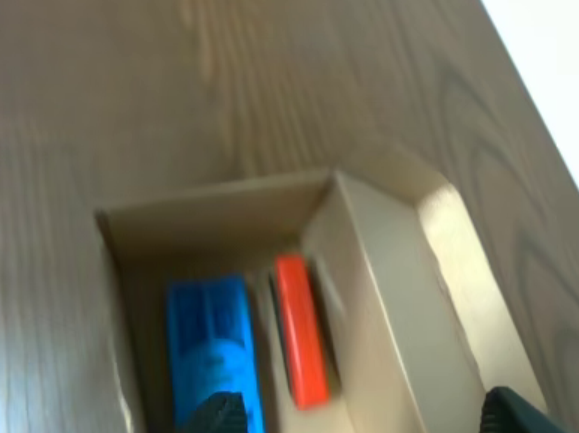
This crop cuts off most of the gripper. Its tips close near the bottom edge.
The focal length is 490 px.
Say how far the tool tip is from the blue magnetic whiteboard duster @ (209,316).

24.8 centimeters

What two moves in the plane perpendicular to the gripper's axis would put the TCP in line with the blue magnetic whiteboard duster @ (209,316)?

left 10.1 centimeters / down 10.5 centimeters

